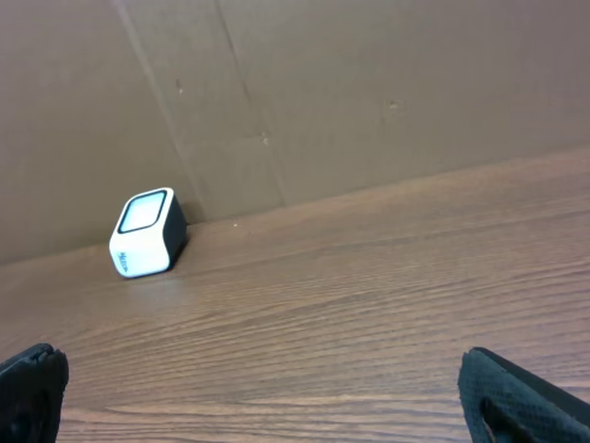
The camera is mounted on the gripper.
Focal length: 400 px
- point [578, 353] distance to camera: 11.2 inches
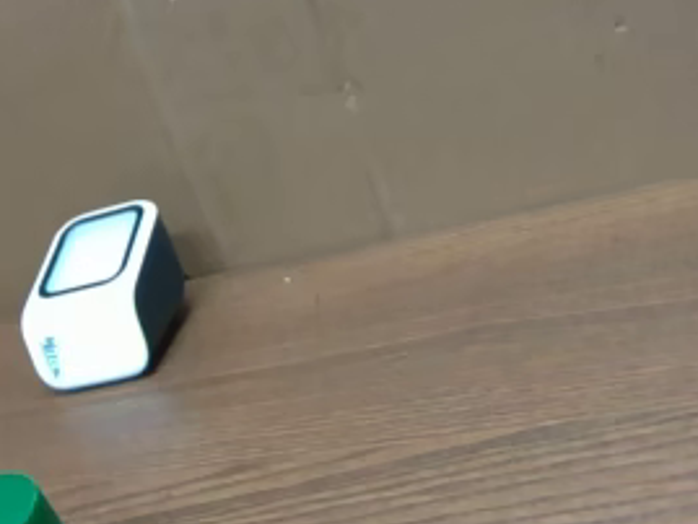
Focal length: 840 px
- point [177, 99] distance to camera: 25.5 inches
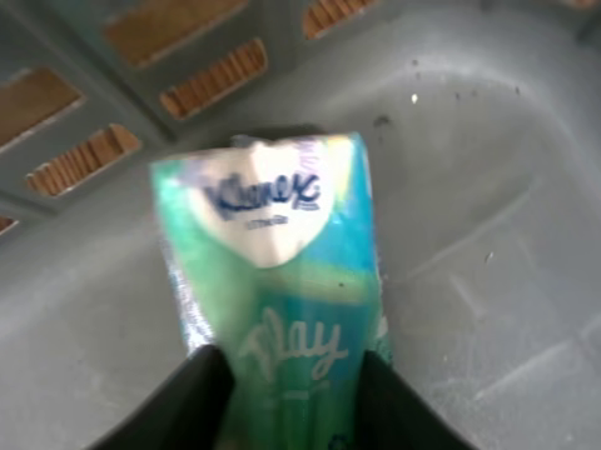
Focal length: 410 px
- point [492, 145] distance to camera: 4.6 inches
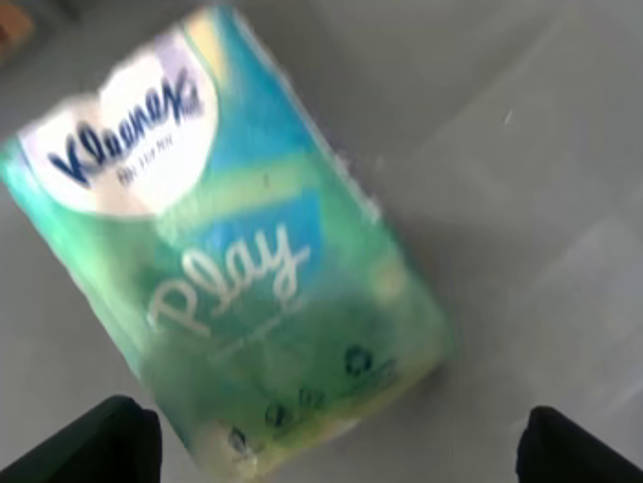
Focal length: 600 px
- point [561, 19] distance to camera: 4.9 inches
